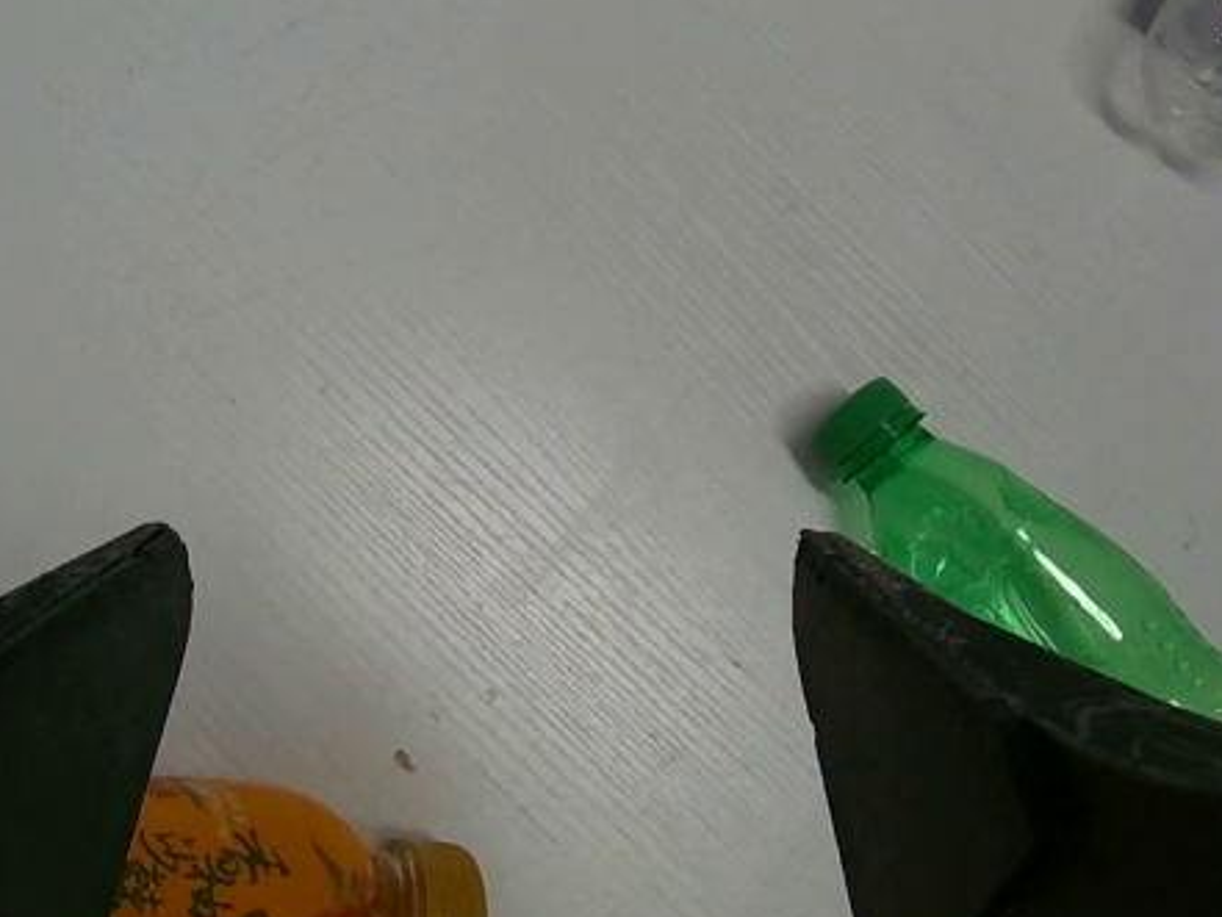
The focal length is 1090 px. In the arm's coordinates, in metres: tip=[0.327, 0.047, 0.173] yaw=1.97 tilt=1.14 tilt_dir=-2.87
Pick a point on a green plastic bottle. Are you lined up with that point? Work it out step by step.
Green plastic bottle: at (924, 502)
Spot straight below the gripper: (355, 627)
Offset right in the image: about 0.157 m
Offset up in the image: about 0.036 m
Image right, in the arm's axes = (cos(yaw), sin(yaw)) = (cos(1.97), sin(1.97)) = (-0.389, 0.921)
Image up, in the arm's axes = (-sin(yaw), cos(yaw)) = (-0.921, -0.389)
Move = offset right * image right + offset up * image up = 0.157 * (-0.389, 0.921) + 0.036 * (-0.921, -0.389) = (-0.094, 0.131) m
New position = tip + move = (0.327, 0.047) + (-0.094, 0.131) = (0.233, 0.178) m
Distance to move = sqrt((-0.094)^2 + 0.131^2) = 0.161 m
Lined up (within 0.02 m)? 0.161 >= 0.02, so no
